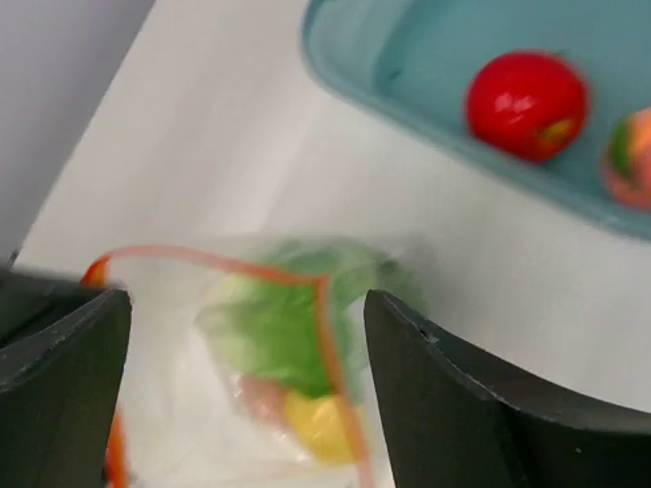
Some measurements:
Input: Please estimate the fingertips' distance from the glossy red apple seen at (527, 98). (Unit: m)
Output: About 0.285 m from the glossy red apple seen at (527, 98).
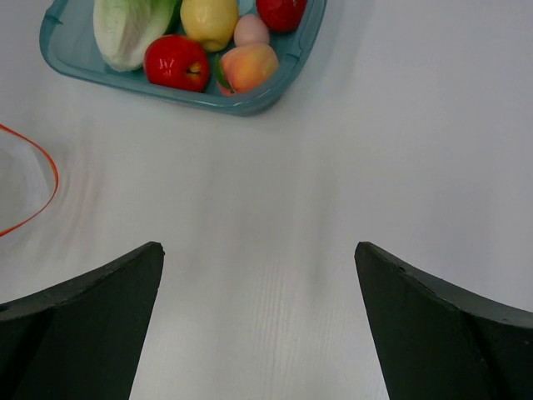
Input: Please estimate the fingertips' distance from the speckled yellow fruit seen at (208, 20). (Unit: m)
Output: About 0.361 m from the speckled yellow fruit seen at (208, 20).
